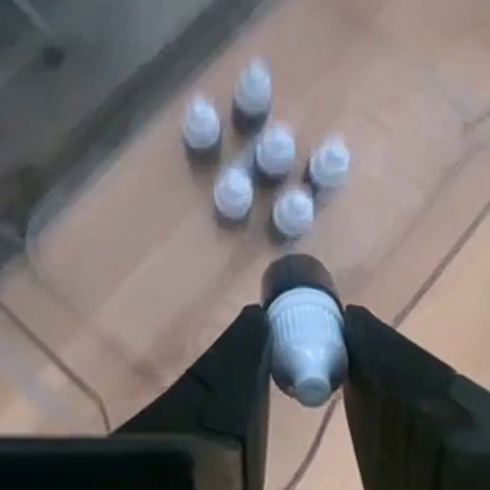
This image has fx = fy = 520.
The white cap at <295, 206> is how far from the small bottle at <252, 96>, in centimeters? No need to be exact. About 6cm.
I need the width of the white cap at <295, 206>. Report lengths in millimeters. Just about 18mm.
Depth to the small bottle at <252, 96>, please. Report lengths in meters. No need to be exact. About 0.25m from the camera.
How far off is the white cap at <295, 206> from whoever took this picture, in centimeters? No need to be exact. The camera is 23cm from the white cap at <295, 206>.
